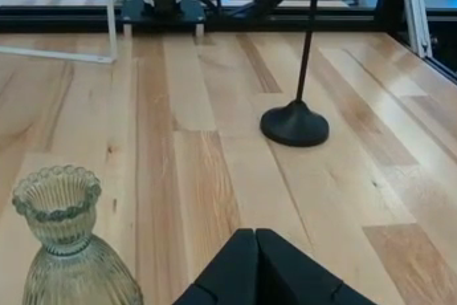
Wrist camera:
fingertip approach offset of the tall black holder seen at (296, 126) ... 30.5 centimeters.
lateral correction for the tall black holder ... 6.3 centimeters right.
